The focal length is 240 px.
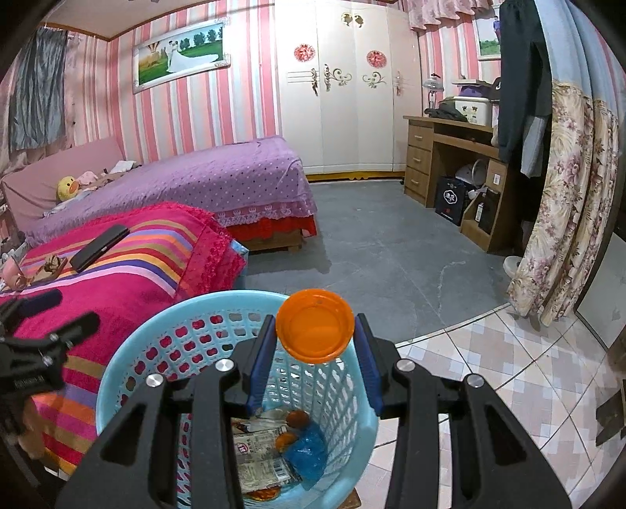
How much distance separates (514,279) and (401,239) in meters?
0.73

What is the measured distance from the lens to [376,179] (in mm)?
2523

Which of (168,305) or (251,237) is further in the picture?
(251,237)

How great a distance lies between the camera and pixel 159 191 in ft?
3.10

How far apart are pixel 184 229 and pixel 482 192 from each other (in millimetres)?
1617

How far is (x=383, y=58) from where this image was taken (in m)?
1.82

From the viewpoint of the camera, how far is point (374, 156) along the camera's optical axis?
2.39 metres

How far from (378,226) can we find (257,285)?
876 millimetres

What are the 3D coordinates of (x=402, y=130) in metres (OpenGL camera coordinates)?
(0.977, 1.397, -2.270)

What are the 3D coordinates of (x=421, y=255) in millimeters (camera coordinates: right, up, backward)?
(576, 6, -1211)

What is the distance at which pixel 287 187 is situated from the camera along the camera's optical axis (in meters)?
1.03

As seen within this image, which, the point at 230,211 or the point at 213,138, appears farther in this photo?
the point at 213,138

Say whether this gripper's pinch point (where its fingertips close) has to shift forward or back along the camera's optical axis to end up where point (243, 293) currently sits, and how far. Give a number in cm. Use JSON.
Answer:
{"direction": "forward", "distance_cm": 12.5}

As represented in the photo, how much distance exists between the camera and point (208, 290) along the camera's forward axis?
42.7 centimetres

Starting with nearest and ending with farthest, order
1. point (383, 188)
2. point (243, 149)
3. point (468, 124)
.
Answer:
1. point (468, 124)
2. point (243, 149)
3. point (383, 188)

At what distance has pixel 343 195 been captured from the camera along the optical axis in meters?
2.05

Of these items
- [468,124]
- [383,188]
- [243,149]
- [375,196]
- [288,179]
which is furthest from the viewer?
[383,188]

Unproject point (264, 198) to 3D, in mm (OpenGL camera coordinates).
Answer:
(-224, 262, -1049)

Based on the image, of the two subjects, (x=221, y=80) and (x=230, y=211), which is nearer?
(x=230, y=211)

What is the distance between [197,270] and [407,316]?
0.76 metres

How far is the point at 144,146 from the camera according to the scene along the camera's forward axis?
2320 mm

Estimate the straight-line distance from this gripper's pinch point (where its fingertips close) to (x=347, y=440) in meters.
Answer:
0.13

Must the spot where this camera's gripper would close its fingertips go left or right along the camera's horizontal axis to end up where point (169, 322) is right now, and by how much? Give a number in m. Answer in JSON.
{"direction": "left", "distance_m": 0.161}

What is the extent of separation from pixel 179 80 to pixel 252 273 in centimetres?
274.2

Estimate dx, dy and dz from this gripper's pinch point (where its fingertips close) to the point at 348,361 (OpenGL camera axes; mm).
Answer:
(28, -53, -64)

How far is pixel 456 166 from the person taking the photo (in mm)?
1603

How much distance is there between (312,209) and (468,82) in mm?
1628
